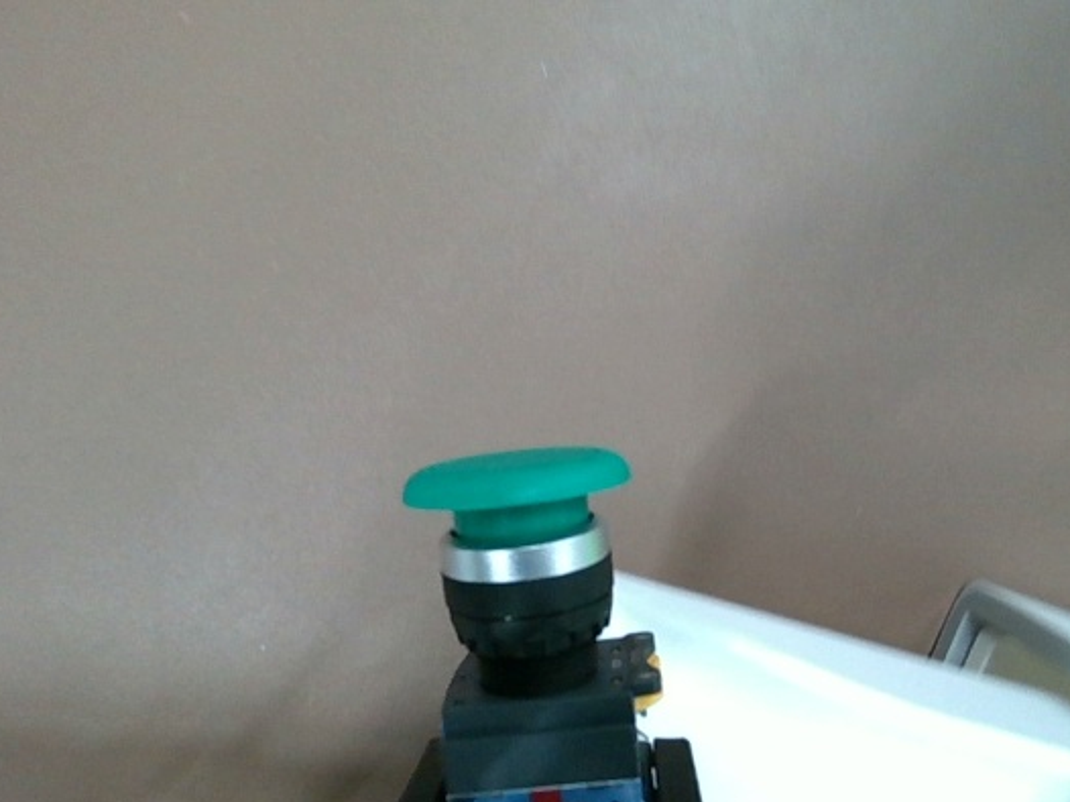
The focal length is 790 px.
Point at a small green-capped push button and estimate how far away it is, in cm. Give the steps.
Location: (511, 497)
Edge pixels: (429, 508), (613, 487)
Apparent span = sqrt((613 - 429)**2 + (508 - 487)**2) = 185 px
Physical span ~ 3.0 cm
Depth = focal length * physical span / apparent span = 790 * 3.0 / 185 = 12.8 cm
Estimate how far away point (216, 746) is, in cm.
33.5
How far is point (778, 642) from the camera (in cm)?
24.2
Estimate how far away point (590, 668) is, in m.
0.13
